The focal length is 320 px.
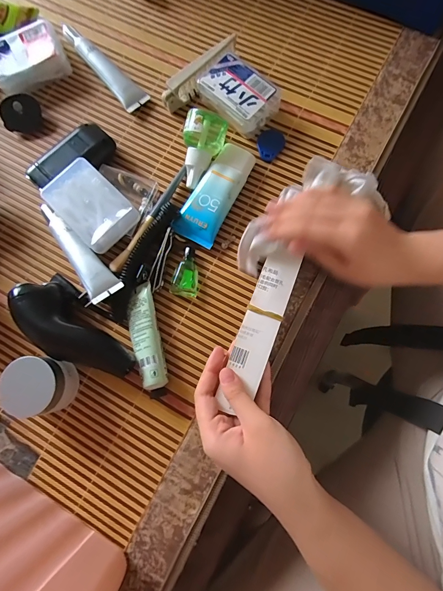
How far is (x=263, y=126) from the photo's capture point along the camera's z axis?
0.372 m

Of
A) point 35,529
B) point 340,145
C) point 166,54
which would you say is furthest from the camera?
point 166,54

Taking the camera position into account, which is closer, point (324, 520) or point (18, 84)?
point (324, 520)

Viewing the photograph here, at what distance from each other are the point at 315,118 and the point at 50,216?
0.313 meters

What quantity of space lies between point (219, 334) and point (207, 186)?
0.157 metres

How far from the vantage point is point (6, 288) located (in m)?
0.352

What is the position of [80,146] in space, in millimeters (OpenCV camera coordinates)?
(-153, -162, 354)

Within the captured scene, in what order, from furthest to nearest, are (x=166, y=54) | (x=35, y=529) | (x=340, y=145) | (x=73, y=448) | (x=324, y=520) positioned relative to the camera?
1. (x=166, y=54)
2. (x=340, y=145)
3. (x=73, y=448)
4. (x=35, y=529)
5. (x=324, y=520)

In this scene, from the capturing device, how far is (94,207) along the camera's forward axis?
1.082 feet

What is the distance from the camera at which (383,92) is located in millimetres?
363

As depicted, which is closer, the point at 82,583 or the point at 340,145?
the point at 82,583

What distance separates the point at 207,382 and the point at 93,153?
276 mm

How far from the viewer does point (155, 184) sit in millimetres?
375

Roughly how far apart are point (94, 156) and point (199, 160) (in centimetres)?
11.7

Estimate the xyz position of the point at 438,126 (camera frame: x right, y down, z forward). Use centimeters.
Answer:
(26.2, -20.4, 39.3)

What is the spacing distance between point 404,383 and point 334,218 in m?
0.301

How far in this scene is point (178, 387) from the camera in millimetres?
321

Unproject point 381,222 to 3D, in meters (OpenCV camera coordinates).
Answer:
(0.154, -0.071, 0.314)

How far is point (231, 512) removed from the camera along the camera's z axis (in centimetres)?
30.4

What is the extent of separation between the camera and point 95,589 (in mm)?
243

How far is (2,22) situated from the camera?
395 mm

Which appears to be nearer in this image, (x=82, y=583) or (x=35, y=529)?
(x=82, y=583)

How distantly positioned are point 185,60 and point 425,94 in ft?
0.968
